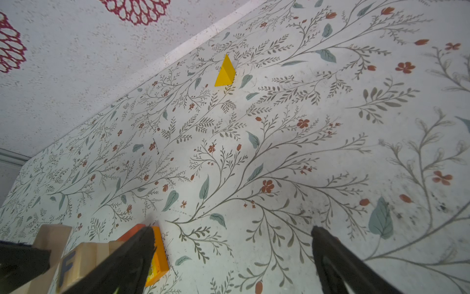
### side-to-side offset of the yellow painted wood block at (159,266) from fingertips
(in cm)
8.9 centimeters left

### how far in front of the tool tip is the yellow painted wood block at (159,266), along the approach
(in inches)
Approx. 2.1 inches

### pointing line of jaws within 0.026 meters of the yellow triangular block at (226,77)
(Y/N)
N

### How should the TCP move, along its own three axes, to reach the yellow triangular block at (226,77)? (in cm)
1.0 centimeters left, 5.4 centimeters up, 25.4 centimeters forward

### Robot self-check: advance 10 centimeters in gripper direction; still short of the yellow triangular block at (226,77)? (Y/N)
Y

